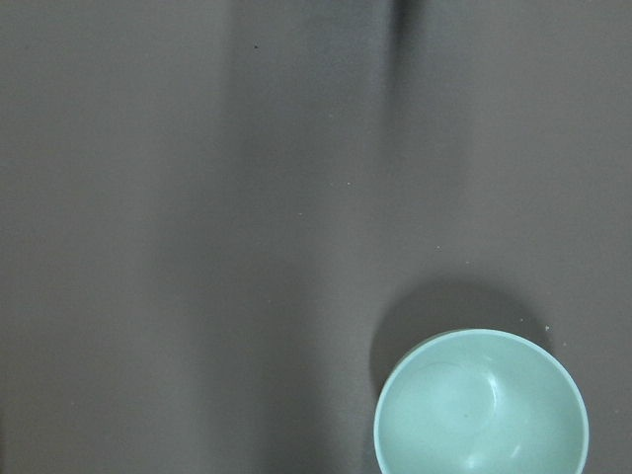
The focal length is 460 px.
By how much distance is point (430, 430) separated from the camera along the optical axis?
1.122 ft

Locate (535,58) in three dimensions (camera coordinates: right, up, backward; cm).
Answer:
(16.2, 13.1, -33.8)

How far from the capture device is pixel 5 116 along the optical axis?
35.9 centimetres

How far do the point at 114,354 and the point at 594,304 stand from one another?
0.369 metres

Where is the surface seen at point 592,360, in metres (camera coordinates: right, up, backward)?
(0.206, -0.094, -0.340)

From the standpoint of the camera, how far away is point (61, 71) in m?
0.356

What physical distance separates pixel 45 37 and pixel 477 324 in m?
0.401

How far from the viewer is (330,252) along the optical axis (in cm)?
34.8

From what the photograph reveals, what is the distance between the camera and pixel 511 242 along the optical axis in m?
0.341

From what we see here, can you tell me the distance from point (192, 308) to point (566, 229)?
0.289 meters

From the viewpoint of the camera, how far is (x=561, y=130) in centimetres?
33.8

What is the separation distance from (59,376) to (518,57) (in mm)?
430

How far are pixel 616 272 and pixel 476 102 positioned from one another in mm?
163

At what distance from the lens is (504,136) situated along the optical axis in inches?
13.38

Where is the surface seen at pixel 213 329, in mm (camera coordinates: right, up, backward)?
(-80, -73, -354)

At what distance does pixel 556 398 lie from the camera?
0.985 feet

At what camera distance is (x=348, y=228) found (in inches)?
13.67

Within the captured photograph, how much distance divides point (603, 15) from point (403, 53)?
149 millimetres
